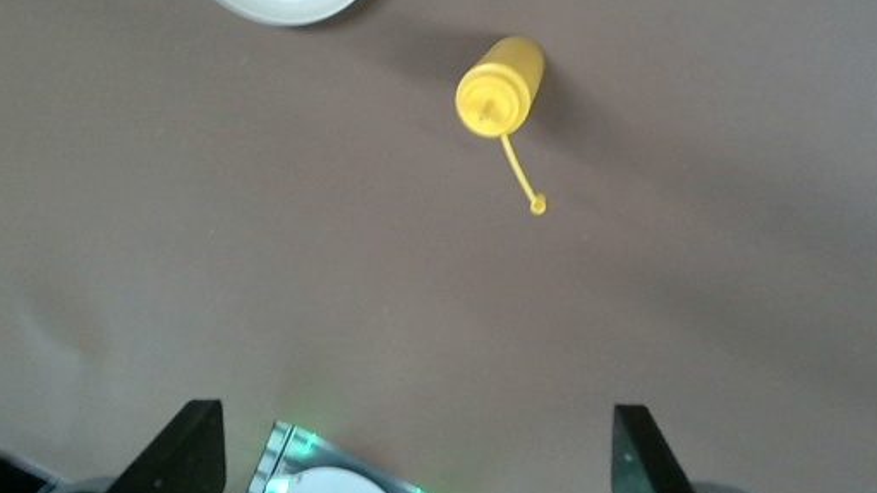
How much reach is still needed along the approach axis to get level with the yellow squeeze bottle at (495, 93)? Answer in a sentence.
To be level with the yellow squeeze bottle at (495, 93), the gripper must still advance 25.8 cm.

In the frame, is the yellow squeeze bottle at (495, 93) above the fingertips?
Yes.

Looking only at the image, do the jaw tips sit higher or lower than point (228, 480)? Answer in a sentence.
In the image, the jaw tips appear higher than point (228, 480).

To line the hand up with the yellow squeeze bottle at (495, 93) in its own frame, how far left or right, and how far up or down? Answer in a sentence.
The sideways and vertical offset from the gripper's axis to the yellow squeeze bottle at (495, 93) is 3.0 cm right and 8.3 cm up.

